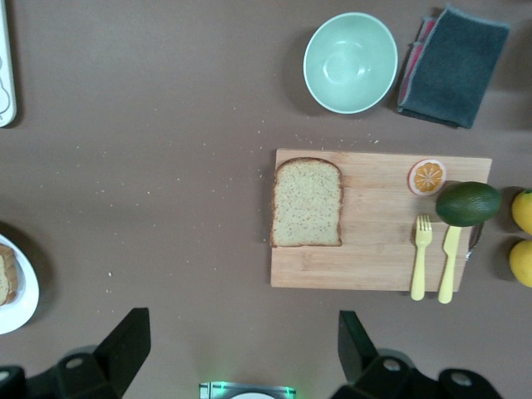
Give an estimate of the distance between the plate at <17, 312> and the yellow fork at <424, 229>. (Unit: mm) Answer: ~707 millimetres
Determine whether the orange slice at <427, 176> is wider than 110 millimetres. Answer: no
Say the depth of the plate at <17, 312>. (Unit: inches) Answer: The plate at <17, 312> sits about 22.1 inches away.
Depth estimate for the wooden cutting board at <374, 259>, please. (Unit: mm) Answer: Somewhere near 539 millimetres.
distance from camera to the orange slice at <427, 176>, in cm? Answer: Close to 48.8 centimetres.
